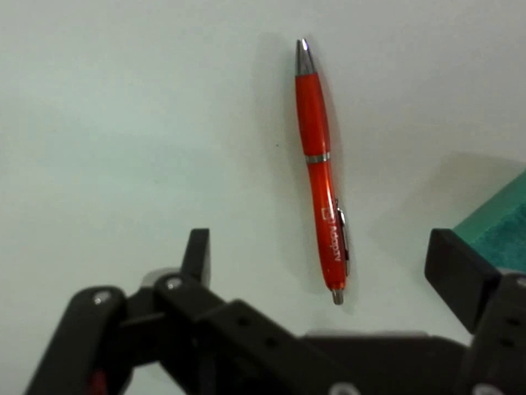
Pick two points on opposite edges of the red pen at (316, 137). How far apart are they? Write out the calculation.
True size ≈ 14.1 cm
Endpoints: (301, 39), (342, 302)
Size in the image = sqrt((342 - 301)^2 + (302 - 39)^2) = 266 px
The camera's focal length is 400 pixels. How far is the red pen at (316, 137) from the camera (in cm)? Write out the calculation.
Distance = focal length * true size / size in the image = 400 * 14.1 / 266 = 21.2 cm
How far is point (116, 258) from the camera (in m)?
0.238
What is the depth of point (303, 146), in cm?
19.8
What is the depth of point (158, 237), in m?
0.231
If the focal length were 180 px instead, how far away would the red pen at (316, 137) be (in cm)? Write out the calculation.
Distance = focal length * true size / size in the image = 180 * 14.1 / 266 = 9.5 cm
